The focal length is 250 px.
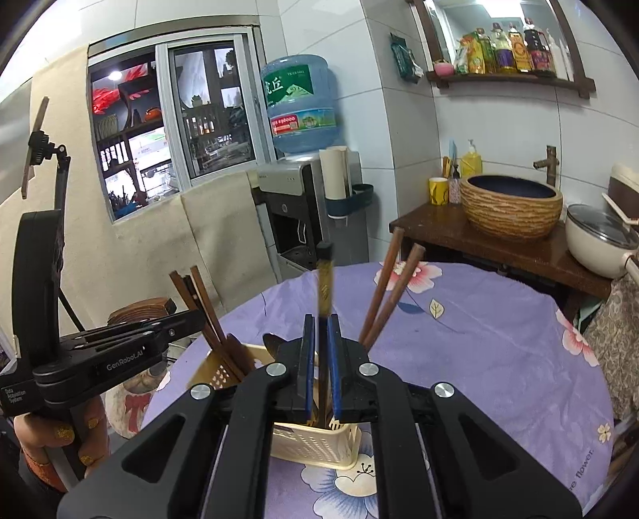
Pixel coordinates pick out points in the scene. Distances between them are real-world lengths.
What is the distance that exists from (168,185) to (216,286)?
50.0cm

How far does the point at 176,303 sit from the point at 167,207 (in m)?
0.404

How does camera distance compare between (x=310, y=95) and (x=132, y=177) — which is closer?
(x=310, y=95)

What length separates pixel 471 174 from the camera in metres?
0.762

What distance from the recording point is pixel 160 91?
0.650m

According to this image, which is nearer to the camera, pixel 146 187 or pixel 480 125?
pixel 480 125

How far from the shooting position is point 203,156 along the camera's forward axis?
0.906 m

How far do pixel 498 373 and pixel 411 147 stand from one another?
83.7 cm

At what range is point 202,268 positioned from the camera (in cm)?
95.8

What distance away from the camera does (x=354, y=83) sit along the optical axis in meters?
0.733

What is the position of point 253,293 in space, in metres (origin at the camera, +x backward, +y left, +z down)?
(-1.142, 0.317, 0.170)

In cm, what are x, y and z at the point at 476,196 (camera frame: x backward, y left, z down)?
(-59.1, -45.4, -17.8)

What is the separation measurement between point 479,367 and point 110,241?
1126mm

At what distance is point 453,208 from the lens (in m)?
0.868

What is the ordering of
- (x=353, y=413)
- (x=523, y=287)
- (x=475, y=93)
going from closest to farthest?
(x=353, y=413) < (x=523, y=287) < (x=475, y=93)

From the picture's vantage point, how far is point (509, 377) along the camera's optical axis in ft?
0.792

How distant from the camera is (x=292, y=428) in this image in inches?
5.56
